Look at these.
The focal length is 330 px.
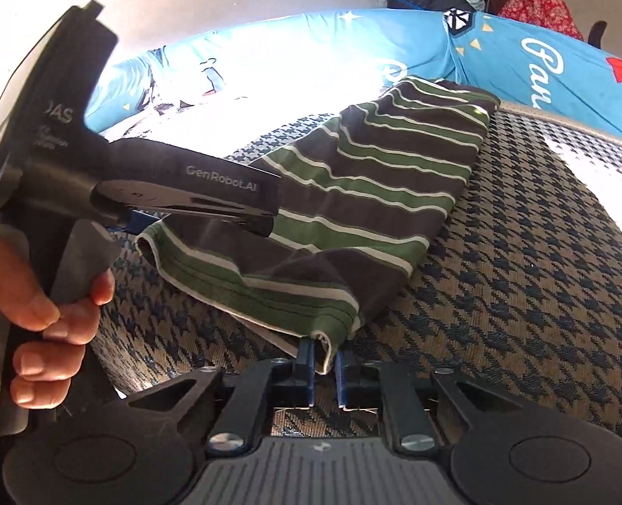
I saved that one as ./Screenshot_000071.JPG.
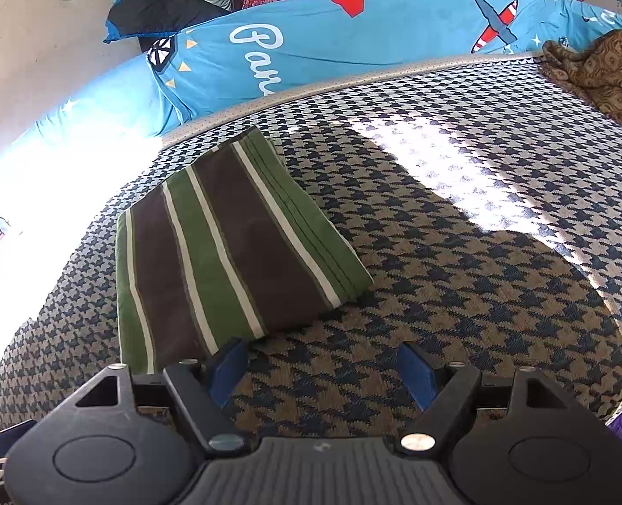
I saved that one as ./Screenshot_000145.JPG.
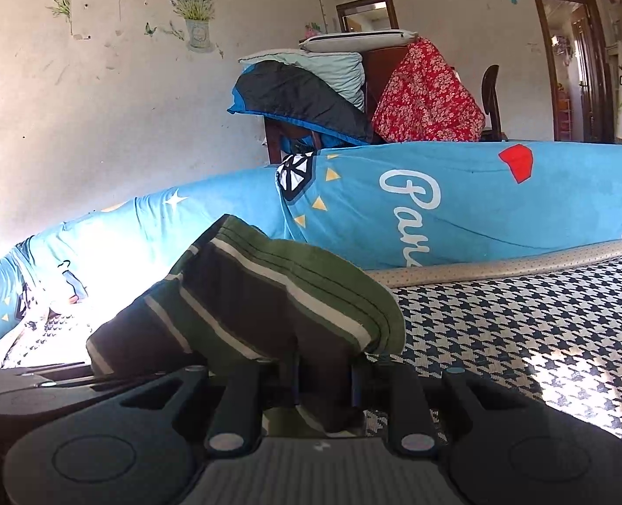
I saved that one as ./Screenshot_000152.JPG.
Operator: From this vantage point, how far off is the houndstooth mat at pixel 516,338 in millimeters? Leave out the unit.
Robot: 285
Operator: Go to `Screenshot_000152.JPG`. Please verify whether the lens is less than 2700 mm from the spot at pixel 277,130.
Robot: Yes
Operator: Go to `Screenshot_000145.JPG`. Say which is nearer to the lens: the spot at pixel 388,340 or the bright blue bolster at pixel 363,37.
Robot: spot at pixel 388,340
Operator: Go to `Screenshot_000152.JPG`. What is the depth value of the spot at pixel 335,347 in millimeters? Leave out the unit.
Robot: 111
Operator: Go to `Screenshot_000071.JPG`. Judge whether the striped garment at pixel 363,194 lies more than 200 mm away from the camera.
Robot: Yes
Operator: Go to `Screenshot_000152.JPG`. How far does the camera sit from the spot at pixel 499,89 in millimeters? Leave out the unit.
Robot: 2857
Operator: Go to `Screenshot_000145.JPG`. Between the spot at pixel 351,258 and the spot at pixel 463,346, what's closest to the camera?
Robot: spot at pixel 463,346
